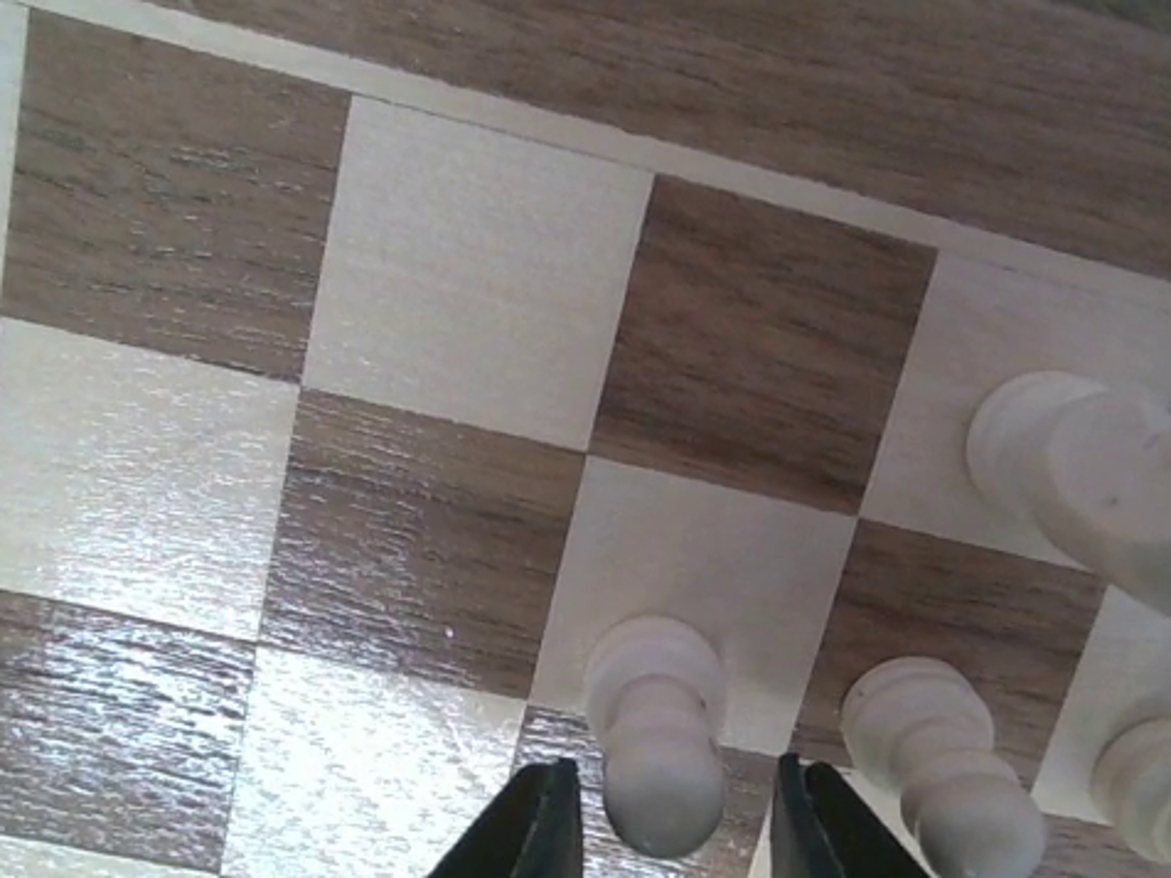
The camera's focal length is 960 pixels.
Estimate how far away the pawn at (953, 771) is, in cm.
10.3
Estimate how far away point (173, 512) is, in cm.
10.2
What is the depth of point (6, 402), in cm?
9.9
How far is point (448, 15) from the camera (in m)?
0.09
